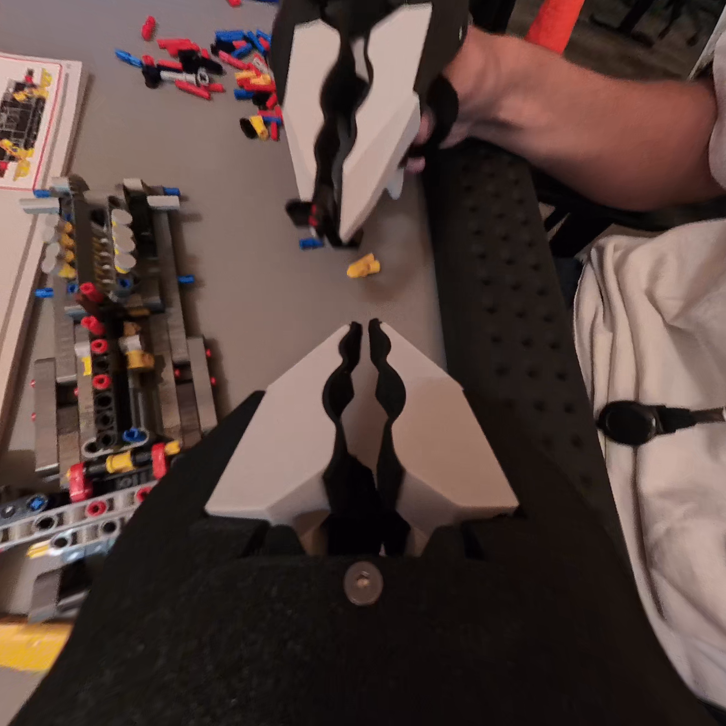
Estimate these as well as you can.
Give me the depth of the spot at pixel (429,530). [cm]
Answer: 7.1 cm.
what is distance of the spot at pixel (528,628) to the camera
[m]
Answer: 0.045 m.
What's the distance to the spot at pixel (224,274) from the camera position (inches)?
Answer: 7.7 in.
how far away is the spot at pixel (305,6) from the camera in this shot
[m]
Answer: 0.150 m.
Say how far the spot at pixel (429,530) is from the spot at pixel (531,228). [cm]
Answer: 25.7 cm.
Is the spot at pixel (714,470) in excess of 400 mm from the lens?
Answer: No.
